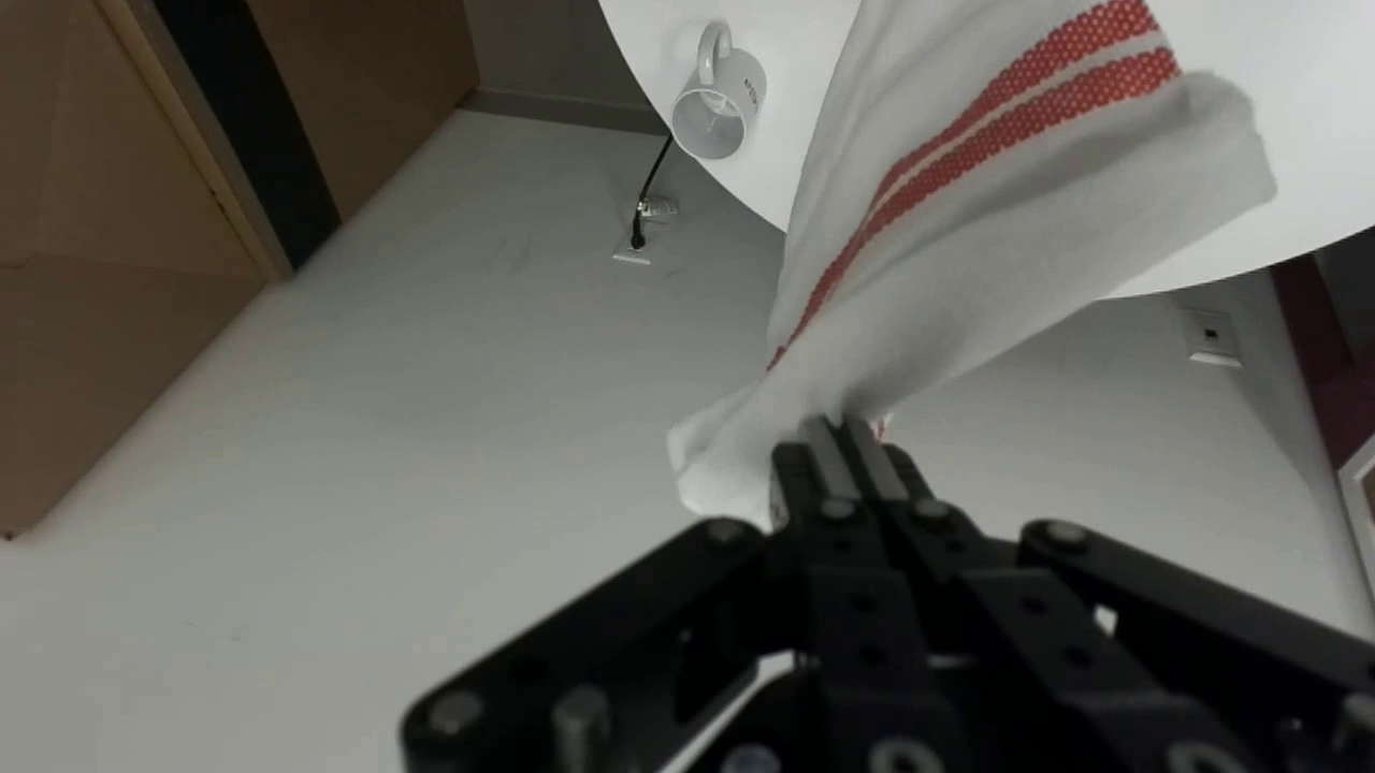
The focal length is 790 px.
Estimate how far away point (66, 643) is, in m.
0.962
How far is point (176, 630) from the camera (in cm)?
96.5
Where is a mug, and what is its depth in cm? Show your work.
Position in the image: (736, 90)
Edge pixels: (696, 158), (740, 49)
Span in the image = √((740 - 696)² + (158 - 49)²) = 118 px
True span ≈ 12.0 cm
Distance = focal length × true span / span in the image = 790 × 12.0 / 118 = 80.3 cm
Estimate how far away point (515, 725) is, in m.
0.084
